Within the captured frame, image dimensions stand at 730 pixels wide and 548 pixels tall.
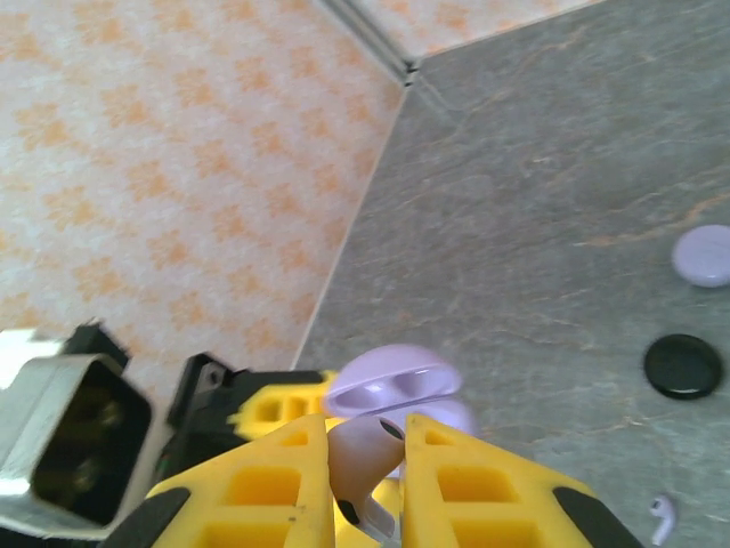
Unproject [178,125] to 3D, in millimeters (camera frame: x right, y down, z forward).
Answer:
(-262, -199, 607)

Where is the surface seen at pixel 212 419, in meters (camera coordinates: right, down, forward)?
(-0.062, 0.059, 0.175)

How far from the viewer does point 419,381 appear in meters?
0.15

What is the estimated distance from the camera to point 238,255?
0.69m

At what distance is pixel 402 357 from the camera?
0.502 ft

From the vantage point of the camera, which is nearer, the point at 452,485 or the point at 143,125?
the point at 452,485

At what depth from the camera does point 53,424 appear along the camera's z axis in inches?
4.72

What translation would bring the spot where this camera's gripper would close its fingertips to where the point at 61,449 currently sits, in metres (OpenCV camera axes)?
(-0.085, 0.014, 0.027)

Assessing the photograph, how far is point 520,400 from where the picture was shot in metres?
0.41

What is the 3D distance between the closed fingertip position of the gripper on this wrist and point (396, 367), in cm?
5.8

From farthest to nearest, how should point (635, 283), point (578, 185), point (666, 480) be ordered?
point (578, 185) > point (635, 283) > point (666, 480)

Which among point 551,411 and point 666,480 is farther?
point 551,411

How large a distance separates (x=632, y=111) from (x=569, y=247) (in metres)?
0.15

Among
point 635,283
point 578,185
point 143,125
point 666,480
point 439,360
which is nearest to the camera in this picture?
point 439,360

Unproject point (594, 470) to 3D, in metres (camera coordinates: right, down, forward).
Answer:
(0.179, 0.159, 0.350)

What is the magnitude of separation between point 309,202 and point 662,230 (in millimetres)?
519

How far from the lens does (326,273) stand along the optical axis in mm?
791

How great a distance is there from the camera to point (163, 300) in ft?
2.04

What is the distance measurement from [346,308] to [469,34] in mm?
470

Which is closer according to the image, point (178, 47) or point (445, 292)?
point (445, 292)

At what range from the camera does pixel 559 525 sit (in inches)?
2.17

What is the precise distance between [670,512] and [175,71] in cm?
70.3

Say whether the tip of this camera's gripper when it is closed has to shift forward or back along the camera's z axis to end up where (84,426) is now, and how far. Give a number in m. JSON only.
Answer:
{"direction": "forward", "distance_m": 0.036}

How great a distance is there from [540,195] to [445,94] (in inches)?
10.84

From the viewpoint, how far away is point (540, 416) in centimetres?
39.6

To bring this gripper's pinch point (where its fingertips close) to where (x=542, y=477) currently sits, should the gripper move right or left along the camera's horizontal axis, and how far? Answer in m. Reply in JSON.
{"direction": "right", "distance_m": 0.026}

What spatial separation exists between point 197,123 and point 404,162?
30.3 cm
